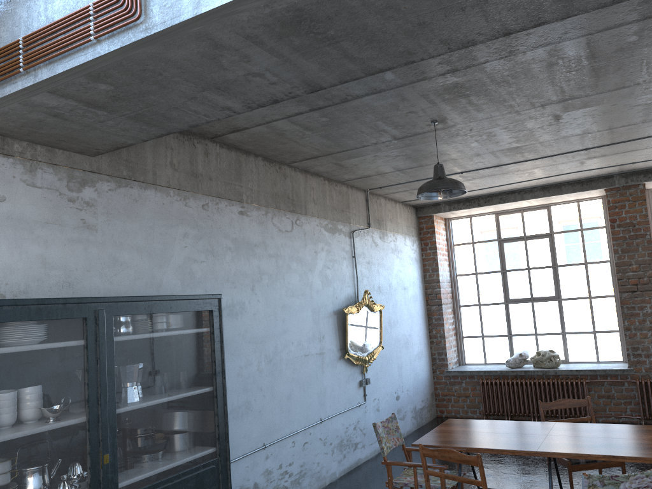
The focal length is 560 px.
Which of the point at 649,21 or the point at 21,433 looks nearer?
the point at 21,433

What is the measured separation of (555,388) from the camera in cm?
916

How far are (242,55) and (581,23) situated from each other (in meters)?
2.40

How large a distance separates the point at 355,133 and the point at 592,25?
255cm

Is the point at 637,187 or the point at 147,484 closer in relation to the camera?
the point at 147,484

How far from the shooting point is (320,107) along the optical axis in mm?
5049

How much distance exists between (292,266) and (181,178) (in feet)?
6.41

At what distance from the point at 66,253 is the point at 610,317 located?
8879 millimetres

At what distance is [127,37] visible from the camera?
2.67 meters

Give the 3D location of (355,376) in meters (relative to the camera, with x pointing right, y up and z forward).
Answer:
(0.41, -1.82, 7.78)

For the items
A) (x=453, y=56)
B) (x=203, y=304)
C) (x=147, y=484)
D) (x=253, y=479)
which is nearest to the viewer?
(x=147, y=484)

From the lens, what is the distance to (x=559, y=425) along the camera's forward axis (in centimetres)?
519

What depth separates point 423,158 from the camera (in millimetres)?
7102

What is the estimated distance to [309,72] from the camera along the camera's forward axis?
124 inches

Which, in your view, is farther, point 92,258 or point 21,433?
point 92,258

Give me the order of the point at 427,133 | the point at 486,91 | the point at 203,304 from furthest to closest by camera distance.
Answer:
the point at 427,133, the point at 486,91, the point at 203,304

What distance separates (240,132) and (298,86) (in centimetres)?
235

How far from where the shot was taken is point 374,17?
259 centimetres

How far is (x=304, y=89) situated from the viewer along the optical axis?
3.38 meters

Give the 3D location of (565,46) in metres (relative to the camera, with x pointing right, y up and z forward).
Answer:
(1.76, 1.46, 4.15)

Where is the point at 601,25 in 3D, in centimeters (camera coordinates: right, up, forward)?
(188, 150, 386)

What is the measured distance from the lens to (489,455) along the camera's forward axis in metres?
7.56

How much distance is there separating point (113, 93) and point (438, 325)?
27.1 ft
